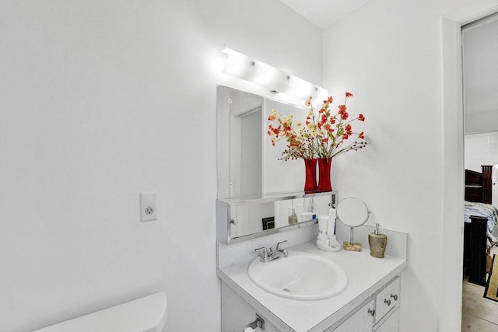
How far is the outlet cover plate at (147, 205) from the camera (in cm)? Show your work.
Edge pixels: (147, 193), (148, 221)
Physical size ≈ 12.4 cm
Apparent size = √((148 − 147)² + (221 − 193)²) = 28 px
Focal length ≈ 230 px
Distance from the camera = focal length × physical size / apparent size = 230 × 12.4 / 28 = 101.9 cm
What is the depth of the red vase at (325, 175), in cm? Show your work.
Edge pixels: (324, 157), (324, 192)
Physical size ≈ 23.9 cm
Apparent size = 192 − 157 = 35 px
Distance from the camera = focal length × physical size / apparent size = 230 × 23.9 / 35 = 157.1 cm
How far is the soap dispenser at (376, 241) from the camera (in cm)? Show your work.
Edge pixels: (377, 223), (377, 258)
Physical size ≈ 20.3 cm
Apparent size = 258 − 223 = 35 px
Distance from the camera = focal length × physical size / apparent size = 230 × 20.3 / 35 = 133.4 cm
